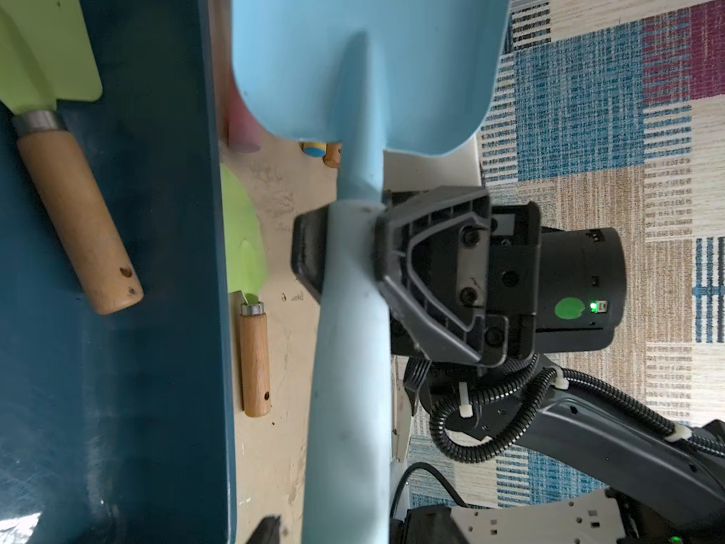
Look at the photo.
If the shovel located at 388,79 were nudged slightly to the right from the camera's view, would the shovel located at 388,79 and the wooden handle located at 60,171 end up further apart or closer together?
=> further apart
If you ran a tape measure from the lens to each object, which of the shovel located at 388,79 or the wooden handle located at 60,171 would give the smaller reading?
=> the shovel
Should a gripper that must stay clear of the wooden handle located at 60,171 avoid moving right from the shovel located at 388,79, as seen by the camera?
=> no
Which direction should the shovel located at 388,79 be pushed, away from the camera or toward the camera, so it ends up the same distance from the lens as the wooden handle located at 60,171?
=> away from the camera
